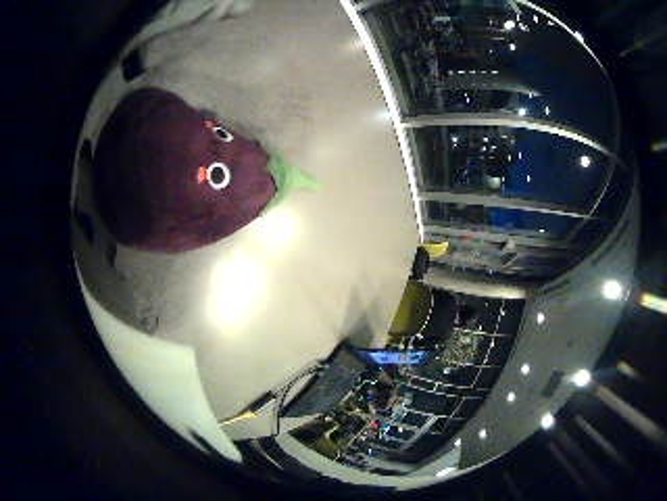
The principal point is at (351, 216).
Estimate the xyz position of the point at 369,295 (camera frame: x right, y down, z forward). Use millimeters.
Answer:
(45, 243, 397)

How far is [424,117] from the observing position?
54.51 inches

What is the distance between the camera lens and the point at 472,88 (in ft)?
6.755

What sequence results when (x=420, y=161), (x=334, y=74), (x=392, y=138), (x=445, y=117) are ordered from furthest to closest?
(x=420, y=161)
(x=445, y=117)
(x=392, y=138)
(x=334, y=74)

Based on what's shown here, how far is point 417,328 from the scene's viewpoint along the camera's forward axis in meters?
0.802

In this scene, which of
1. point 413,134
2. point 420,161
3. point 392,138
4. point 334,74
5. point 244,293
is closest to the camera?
point 244,293

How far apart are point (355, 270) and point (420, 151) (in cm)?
232.5

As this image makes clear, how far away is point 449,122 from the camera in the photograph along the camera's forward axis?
127.4 centimetres

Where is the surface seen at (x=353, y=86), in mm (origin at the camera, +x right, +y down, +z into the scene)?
(-1, -223, 243)

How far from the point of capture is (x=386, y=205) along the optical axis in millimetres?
415

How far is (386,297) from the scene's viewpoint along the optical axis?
1.708ft

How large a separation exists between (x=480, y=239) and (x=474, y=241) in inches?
7.51

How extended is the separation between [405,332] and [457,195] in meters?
2.026

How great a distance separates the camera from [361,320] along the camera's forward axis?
14.76 inches

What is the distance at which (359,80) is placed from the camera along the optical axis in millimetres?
255

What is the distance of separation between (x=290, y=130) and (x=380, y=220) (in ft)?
0.970

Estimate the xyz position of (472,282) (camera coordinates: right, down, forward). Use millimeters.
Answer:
(3389, 2152, 3501)

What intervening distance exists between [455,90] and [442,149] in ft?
4.501

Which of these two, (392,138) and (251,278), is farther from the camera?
(392,138)

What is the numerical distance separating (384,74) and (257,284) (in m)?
1.665

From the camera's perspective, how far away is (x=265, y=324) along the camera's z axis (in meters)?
0.152

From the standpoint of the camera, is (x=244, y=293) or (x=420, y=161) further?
(x=420, y=161)

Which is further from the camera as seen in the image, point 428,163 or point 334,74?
point 428,163
